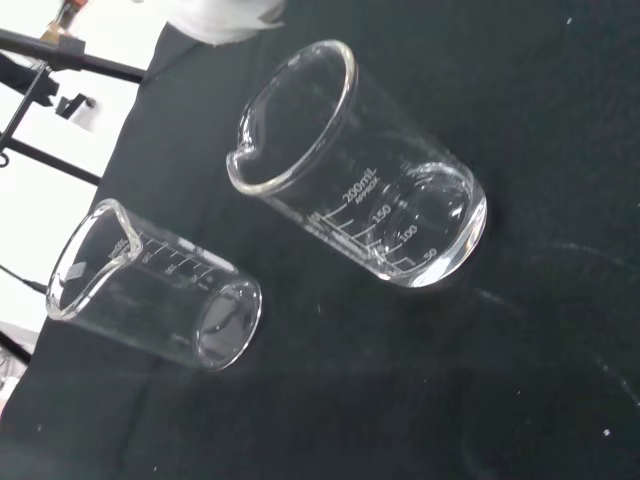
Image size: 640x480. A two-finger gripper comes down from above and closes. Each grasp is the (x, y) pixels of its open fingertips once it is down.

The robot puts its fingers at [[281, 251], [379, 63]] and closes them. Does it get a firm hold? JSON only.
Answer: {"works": true}

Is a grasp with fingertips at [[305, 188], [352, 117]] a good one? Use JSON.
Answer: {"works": false, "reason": "too_narrow"}

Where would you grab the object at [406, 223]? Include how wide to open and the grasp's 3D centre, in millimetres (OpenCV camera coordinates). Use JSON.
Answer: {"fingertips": [[264, 234], [397, 62]], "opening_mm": 89, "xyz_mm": [3, -37, 252]}

